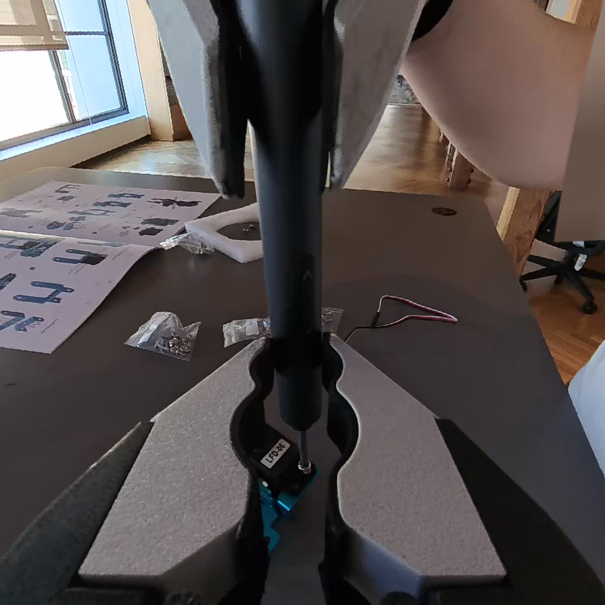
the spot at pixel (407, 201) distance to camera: 0.667m
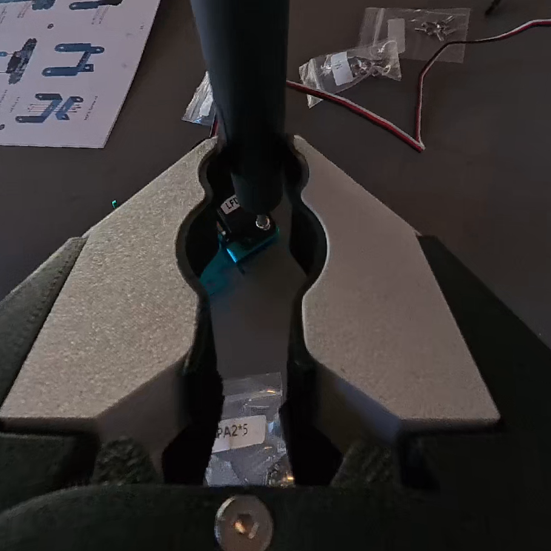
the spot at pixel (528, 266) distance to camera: 0.216m
